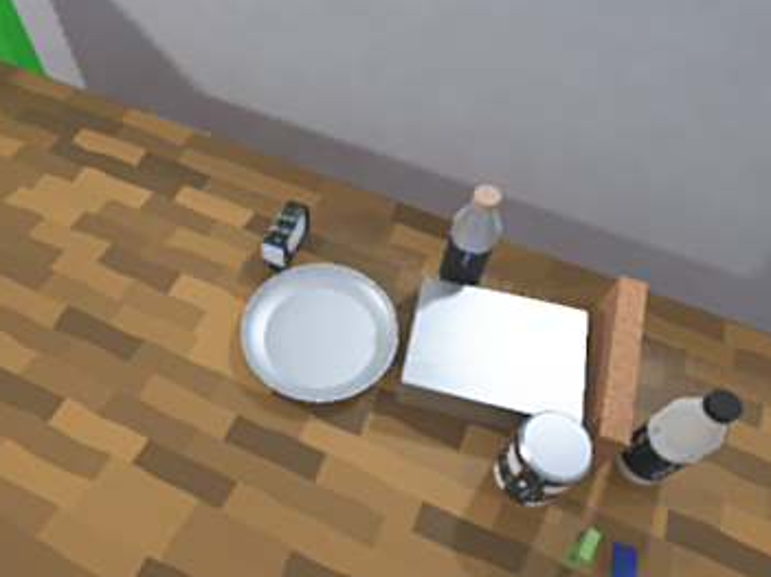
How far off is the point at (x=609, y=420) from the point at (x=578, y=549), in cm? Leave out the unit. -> 14
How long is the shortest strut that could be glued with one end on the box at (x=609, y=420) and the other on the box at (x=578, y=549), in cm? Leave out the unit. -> 9
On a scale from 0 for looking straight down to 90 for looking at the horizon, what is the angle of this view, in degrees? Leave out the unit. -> 33
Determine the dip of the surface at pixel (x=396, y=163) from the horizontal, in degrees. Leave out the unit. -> 90
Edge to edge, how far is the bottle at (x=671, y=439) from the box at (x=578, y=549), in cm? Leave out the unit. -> 10
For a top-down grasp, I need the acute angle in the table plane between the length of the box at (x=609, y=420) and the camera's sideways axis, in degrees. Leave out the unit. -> 72
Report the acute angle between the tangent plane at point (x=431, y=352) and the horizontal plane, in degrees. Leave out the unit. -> 0
